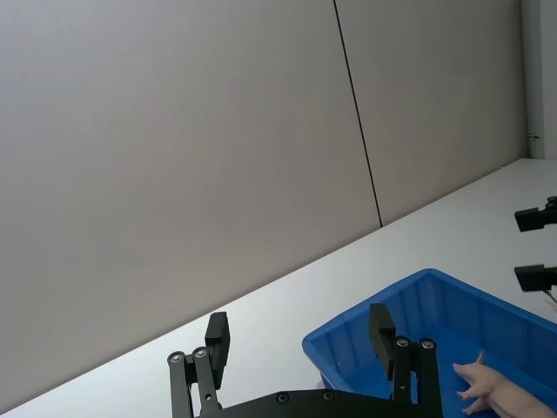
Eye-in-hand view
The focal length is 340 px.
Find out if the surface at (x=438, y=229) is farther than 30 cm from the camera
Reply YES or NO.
YES.

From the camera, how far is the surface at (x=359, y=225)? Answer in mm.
663 mm.

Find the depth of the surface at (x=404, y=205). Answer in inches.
27.4 in.

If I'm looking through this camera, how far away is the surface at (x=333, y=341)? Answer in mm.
348 mm.

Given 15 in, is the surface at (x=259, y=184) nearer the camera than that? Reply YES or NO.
NO.

